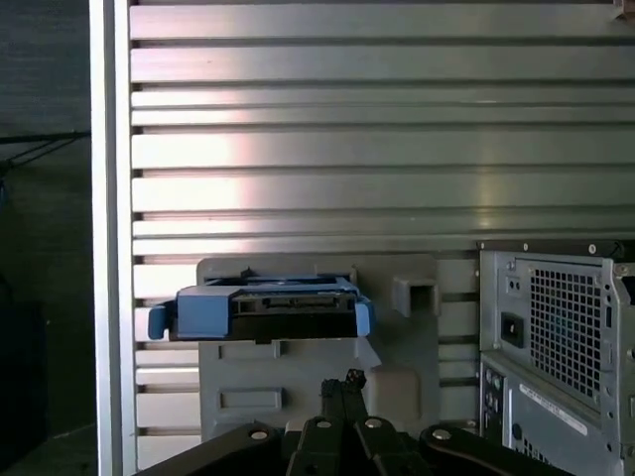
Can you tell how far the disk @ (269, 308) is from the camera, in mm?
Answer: 207 millimetres
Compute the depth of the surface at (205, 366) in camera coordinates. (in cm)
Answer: 35.2 centimetres
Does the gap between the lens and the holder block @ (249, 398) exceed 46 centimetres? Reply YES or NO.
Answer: NO
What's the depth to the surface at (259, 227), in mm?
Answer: 360 millimetres
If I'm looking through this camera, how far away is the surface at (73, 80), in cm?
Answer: 119.4 centimetres
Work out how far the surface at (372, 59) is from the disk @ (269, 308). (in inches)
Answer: 10.5 inches
